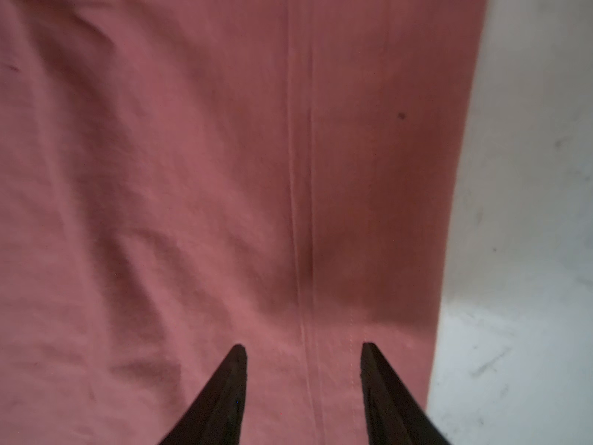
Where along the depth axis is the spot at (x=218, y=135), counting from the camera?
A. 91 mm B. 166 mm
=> A
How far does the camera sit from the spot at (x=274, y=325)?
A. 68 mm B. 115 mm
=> B
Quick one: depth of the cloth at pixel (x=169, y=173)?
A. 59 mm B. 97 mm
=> B
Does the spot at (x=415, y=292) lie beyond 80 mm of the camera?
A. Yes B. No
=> A
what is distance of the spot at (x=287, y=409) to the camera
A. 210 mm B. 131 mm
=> B
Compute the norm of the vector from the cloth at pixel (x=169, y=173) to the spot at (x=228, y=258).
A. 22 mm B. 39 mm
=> B
